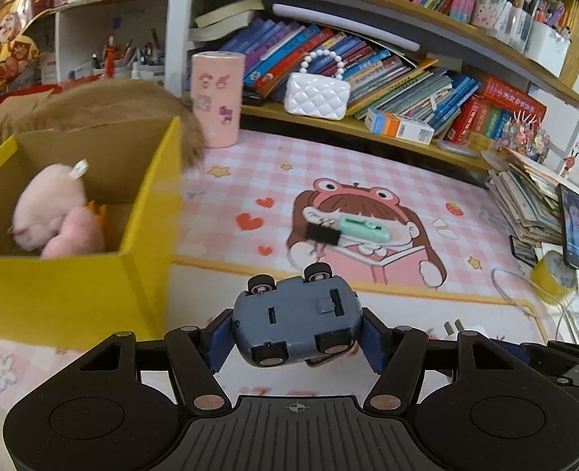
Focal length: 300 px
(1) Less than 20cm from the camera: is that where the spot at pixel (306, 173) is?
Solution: no
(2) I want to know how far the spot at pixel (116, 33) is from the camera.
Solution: 67.3cm
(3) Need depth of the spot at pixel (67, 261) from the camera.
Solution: 13.2cm
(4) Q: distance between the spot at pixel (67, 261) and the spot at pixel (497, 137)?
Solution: 89.5cm
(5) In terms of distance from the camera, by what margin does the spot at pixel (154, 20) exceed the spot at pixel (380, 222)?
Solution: 24.9cm
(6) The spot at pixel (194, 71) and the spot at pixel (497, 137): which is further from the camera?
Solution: the spot at pixel (497, 137)
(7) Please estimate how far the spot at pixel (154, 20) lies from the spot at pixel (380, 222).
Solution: 85.1cm
